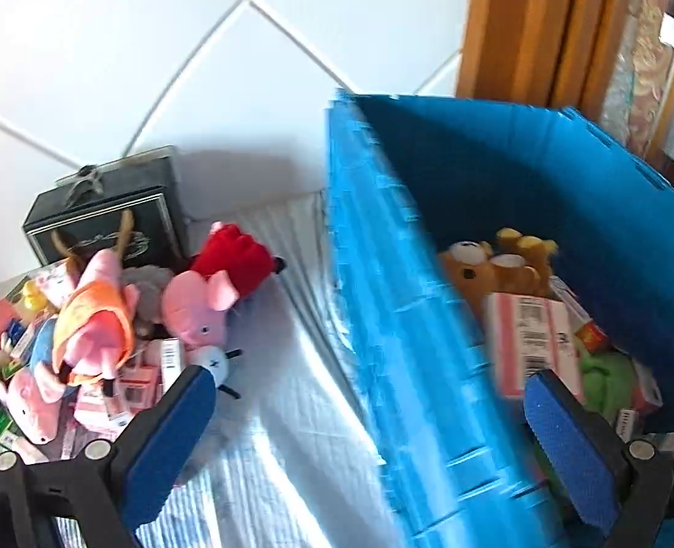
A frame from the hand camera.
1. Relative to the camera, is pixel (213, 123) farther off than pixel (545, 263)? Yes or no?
yes
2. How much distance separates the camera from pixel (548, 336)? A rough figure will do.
296 millimetres
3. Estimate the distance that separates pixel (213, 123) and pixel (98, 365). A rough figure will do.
472 millimetres
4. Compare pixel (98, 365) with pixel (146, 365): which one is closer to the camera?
pixel (98, 365)
